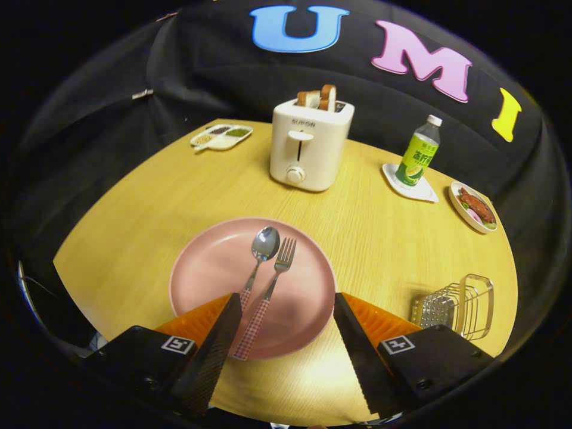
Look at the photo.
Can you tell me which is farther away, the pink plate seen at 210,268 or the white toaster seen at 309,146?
The white toaster.
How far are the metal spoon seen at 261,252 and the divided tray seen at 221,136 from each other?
16.9 inches.
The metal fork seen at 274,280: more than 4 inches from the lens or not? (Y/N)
Y.
